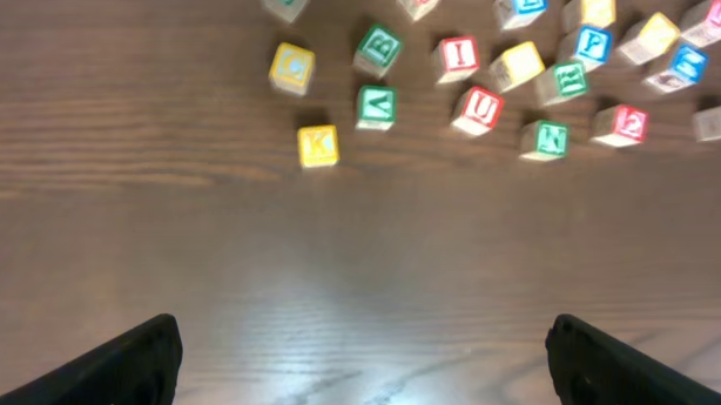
Point (420,272): less than 20 centimeters from camera? -> No.
Depth estimate for point (713,184), please. -> 39.2 centimeters.
If I'm looking through this camera, how far away is point (226,314)? -> 33.8 centimeters.
